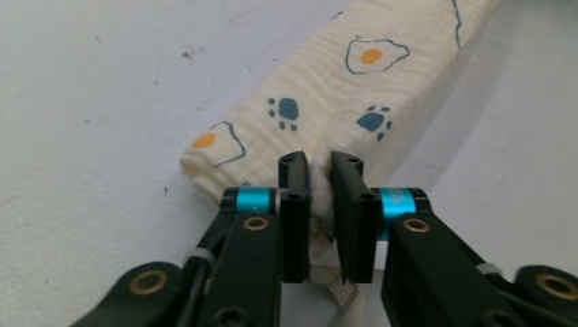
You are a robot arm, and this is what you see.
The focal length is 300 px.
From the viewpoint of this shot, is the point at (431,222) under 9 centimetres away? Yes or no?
yes

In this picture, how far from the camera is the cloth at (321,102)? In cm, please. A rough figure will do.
13 centimetres

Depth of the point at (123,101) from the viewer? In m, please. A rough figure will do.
0.15 metres

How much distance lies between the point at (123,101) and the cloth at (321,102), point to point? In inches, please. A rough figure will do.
4 inches

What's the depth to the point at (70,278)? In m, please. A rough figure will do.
0.11 metres

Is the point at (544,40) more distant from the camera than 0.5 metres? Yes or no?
no

